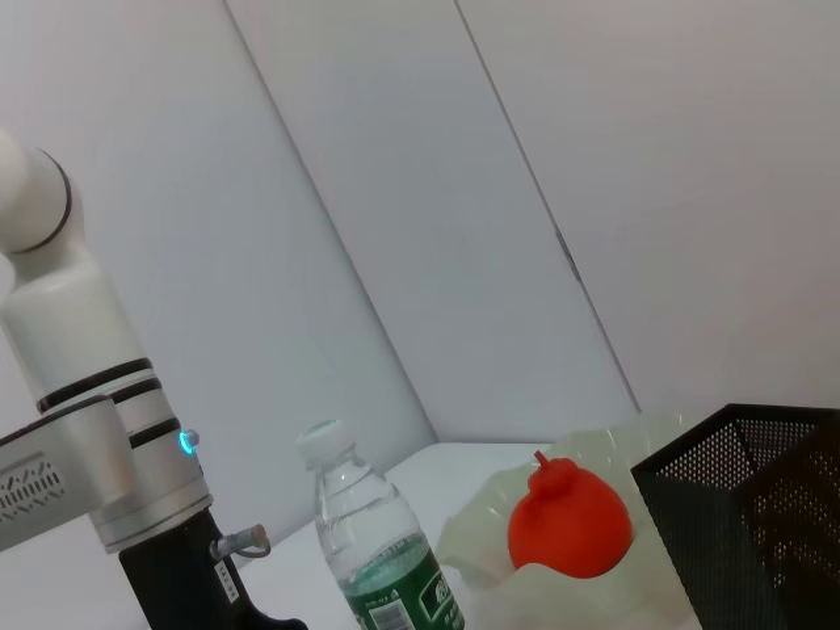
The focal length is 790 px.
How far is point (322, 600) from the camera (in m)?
0.71
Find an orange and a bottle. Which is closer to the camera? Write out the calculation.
Orange: at (566, 515), depth ≈ 53.1 cm
Bottle: at (382, 558), depth ≈ 46.7 cm
Comparison: 46.7 < 53.1
Closer: bottle
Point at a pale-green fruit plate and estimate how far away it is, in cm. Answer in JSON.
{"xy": [479, 541], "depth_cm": 57.3}
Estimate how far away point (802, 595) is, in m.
0.34
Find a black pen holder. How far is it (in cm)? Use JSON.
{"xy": [748, 505], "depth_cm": 33.0}
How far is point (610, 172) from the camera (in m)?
0.60
